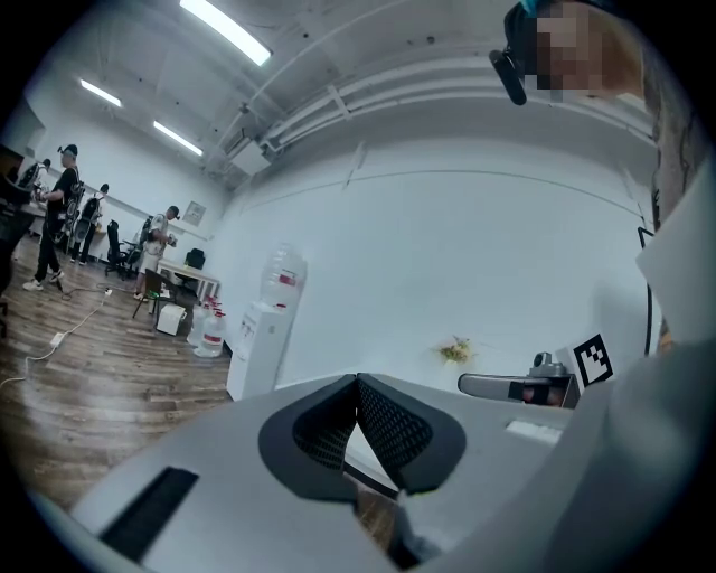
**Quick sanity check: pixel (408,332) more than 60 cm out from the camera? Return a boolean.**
true

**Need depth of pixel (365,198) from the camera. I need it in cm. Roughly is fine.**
Looks like 129 cm.

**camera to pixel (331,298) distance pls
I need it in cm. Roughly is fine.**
Its depth is about 119 cm.

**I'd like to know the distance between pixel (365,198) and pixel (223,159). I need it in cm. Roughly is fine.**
Straight line: 397 cm.

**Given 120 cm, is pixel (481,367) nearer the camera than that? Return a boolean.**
true

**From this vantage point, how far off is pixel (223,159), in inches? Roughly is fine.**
105 in or so.

